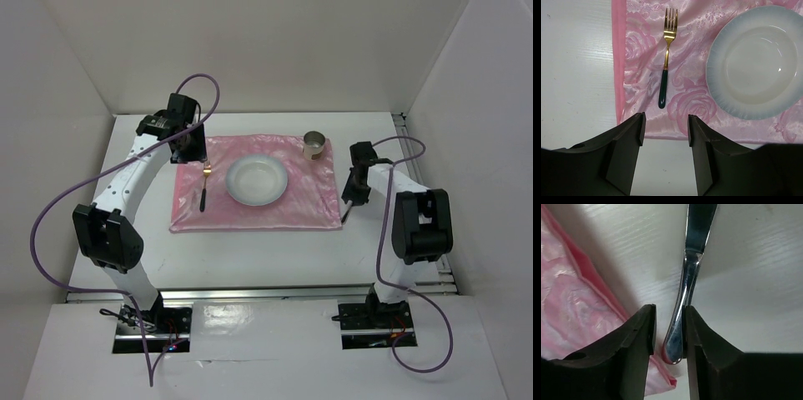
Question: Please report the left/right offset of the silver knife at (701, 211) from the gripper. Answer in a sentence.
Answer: The lateral offset of the silver knife at (701, 211) from the gripper fingertips is 1.8cm right.

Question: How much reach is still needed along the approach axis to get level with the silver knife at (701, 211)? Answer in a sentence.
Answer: The fingertips would come level with the silver knife at (701, 211) after a forward move of 3.5cm.

